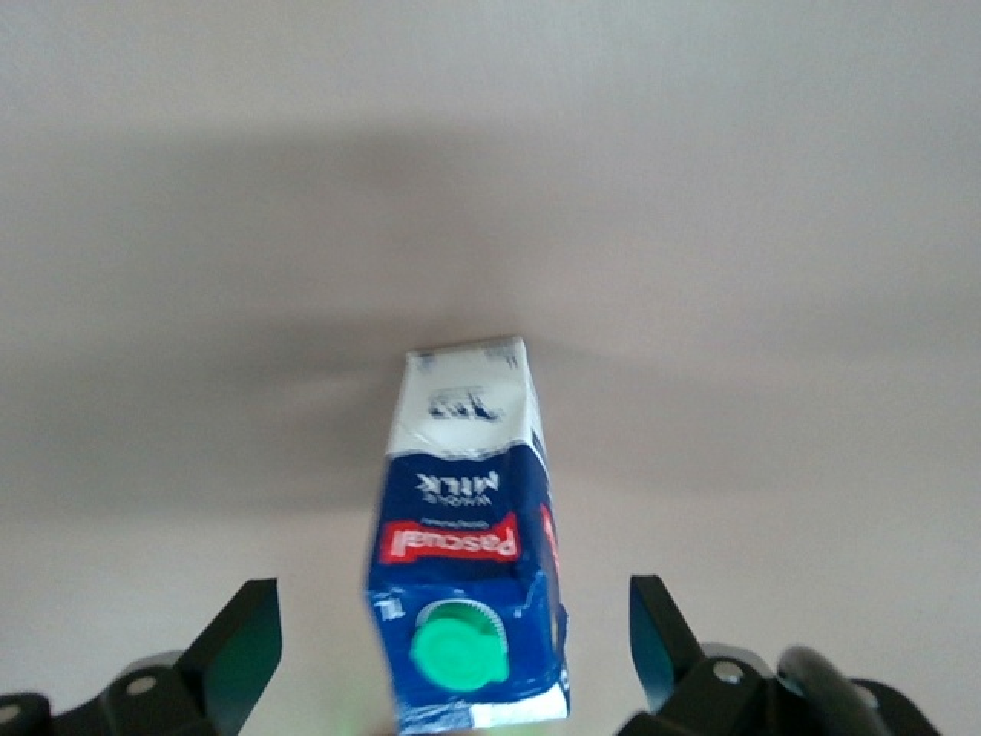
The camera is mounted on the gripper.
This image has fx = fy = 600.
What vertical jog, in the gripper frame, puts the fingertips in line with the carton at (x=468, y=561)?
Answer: 0.021 m down.
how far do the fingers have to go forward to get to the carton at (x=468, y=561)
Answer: Roughly 0.062 m.
